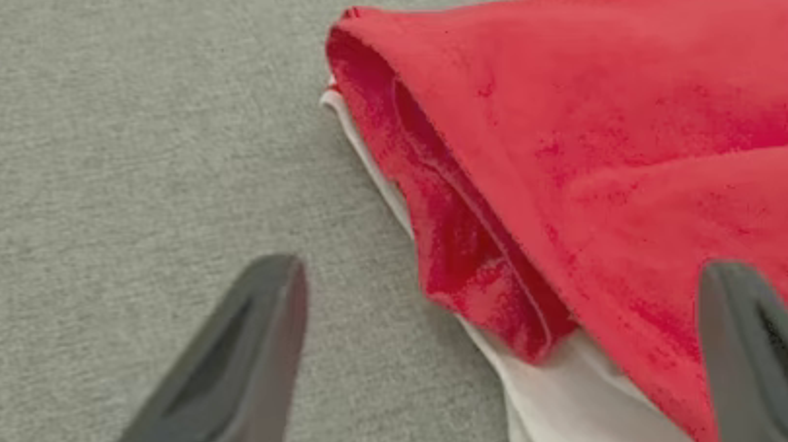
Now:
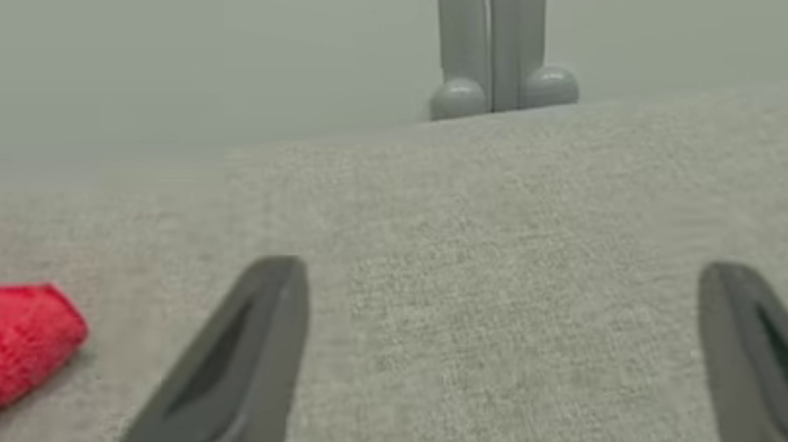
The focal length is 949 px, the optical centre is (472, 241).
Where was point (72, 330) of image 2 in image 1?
out of view
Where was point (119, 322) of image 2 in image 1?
out of view
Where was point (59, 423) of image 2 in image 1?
out of view
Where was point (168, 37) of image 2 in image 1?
out of view
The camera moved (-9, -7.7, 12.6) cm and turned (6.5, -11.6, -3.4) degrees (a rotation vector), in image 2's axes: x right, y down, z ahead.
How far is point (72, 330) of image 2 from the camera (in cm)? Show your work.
Match in image 1: out of view, so can't triangulate
Estimated depth ≈ 21.0 cm
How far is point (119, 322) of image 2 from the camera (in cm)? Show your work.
Match in image 1: out of view, so can't triangulate
Estimated depth ≈ 23.0 cm
